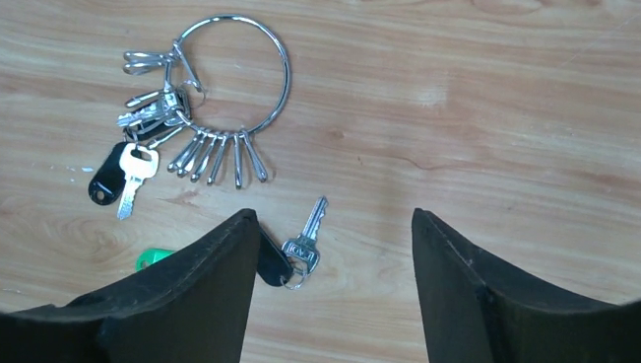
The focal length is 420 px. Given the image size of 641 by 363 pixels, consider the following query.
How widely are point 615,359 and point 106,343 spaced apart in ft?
0.191

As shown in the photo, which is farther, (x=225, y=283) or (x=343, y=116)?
(x=343, y=116)

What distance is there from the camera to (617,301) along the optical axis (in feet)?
0.840

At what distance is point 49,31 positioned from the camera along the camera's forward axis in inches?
11.91

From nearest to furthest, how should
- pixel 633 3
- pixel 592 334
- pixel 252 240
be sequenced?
pixel 592 334, pixel 252 240, pixel 633 3

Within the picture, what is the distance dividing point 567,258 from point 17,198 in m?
0.376

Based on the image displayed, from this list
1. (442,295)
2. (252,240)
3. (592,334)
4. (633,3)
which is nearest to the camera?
(592,334)

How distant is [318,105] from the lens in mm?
279

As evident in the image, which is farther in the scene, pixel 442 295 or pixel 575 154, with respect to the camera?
pixel 575 154

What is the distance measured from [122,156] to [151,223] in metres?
0.050

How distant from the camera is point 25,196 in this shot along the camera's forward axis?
30.6 cm

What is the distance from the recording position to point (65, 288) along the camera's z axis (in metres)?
0.303

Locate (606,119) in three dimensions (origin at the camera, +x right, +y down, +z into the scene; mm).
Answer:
(179, -39, 256)

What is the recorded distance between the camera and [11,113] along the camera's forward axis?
307 millimetres

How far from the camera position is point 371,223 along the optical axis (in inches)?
10.82

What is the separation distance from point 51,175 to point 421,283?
284mm

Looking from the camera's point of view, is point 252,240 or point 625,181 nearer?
point 252,240

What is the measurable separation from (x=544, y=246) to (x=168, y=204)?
0.247m

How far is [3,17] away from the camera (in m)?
0.307

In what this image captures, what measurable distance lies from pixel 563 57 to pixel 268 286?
9.49 inches

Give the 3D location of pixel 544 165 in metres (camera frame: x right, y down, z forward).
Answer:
(0.141, -0.010, 0.261)

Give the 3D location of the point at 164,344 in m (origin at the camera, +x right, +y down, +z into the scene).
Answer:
(-0.025, 0.026, 0.070)

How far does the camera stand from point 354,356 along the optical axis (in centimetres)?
27.7
